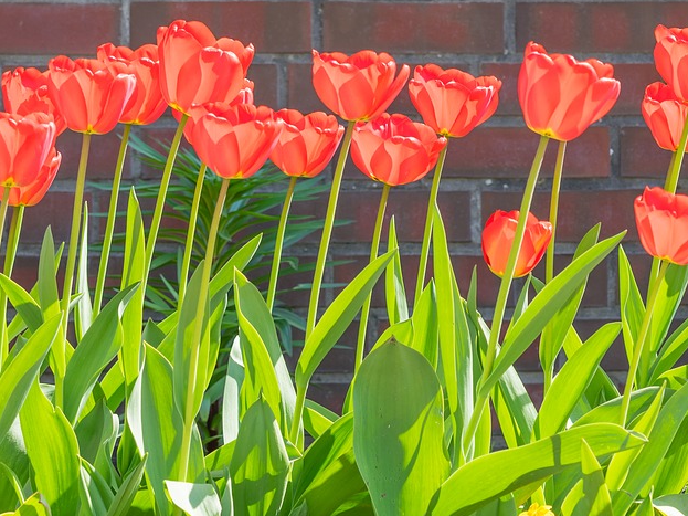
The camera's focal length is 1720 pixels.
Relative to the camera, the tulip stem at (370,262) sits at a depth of 1.64 meters.
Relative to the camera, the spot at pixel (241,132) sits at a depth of 1.43 meters.
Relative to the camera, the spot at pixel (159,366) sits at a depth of 1.53 meters.
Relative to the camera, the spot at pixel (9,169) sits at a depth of 1.42 meters.
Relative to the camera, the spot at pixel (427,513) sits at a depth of 1.50 meters.
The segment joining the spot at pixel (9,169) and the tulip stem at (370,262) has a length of 0.40 meters.
